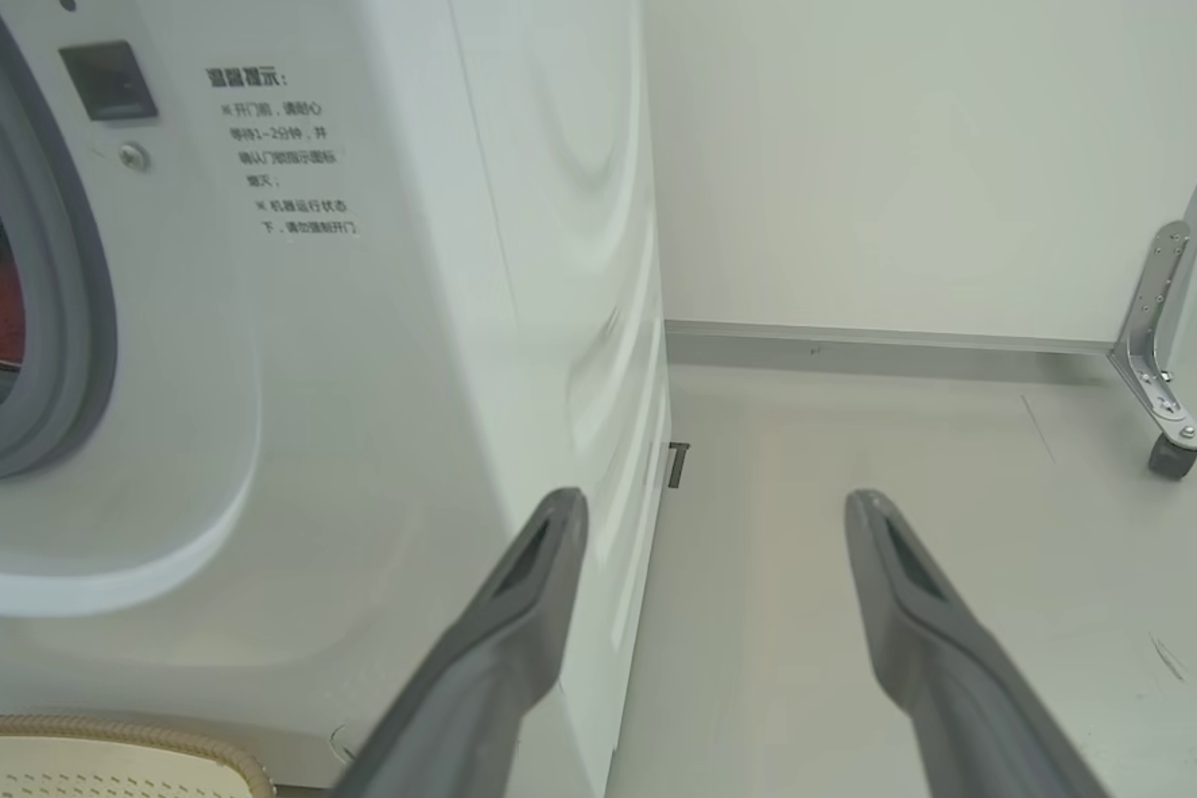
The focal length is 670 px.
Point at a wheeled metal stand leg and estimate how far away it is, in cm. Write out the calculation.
Location: (1178, 446)
Endpoints: (1146, 258), (1166, 475)
Span in the image = √((1166 - 1146)² + (475 - 258)²) = 218 px
Actual span ≈ 23.8 cm
Distance from the camera = focal length × actual span / span in the image = 670 × 23.8 / 218 = 73.1 cm
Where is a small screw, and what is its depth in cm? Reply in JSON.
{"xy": [130, 154], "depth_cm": 19.1}
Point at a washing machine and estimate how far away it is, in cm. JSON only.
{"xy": [250, 325], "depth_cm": 20.7}
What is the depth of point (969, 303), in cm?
77.5
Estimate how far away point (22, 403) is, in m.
0.255
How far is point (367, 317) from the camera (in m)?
0.202
